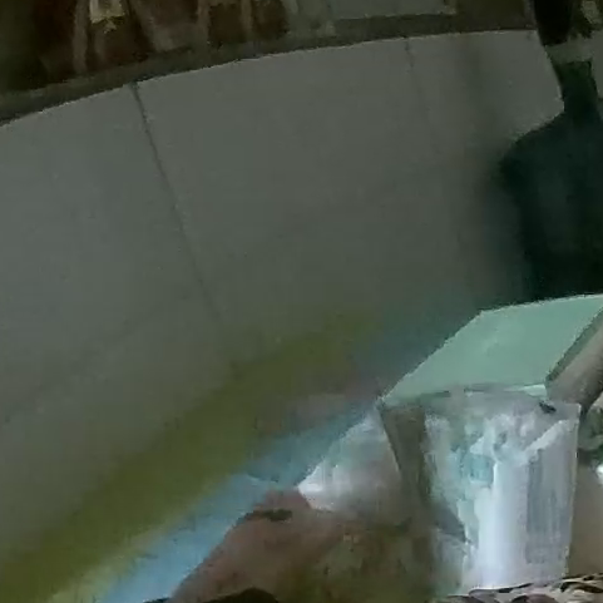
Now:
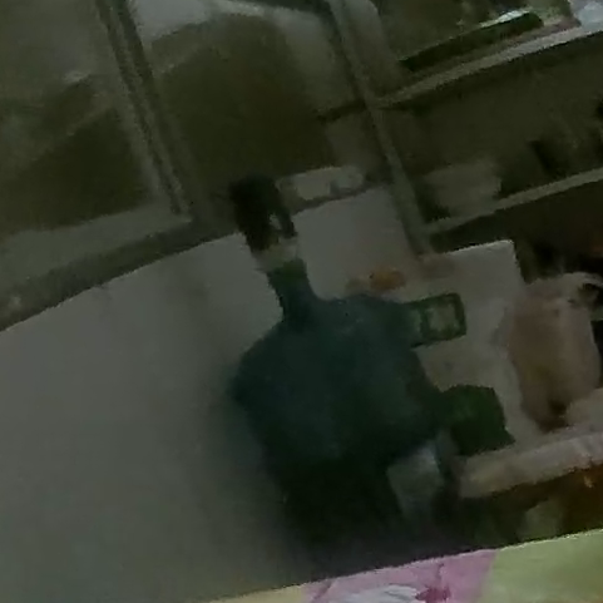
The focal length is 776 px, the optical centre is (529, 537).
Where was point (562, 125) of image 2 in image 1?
out of view
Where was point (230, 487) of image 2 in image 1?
[487, 259]
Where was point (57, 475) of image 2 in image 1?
[352, 197]
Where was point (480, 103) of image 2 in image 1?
out of view
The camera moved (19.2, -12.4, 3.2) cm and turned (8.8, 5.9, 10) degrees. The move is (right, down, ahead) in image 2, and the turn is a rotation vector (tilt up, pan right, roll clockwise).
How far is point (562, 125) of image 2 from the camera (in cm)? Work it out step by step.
In image 1: out of view, so can't triangulate
Estimated depth: about 185.4 cm
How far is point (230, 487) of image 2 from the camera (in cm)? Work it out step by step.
In image 1: (487, 259)
Lens distortion: too large to triangulate
Estimated depth: about 98.6 cm
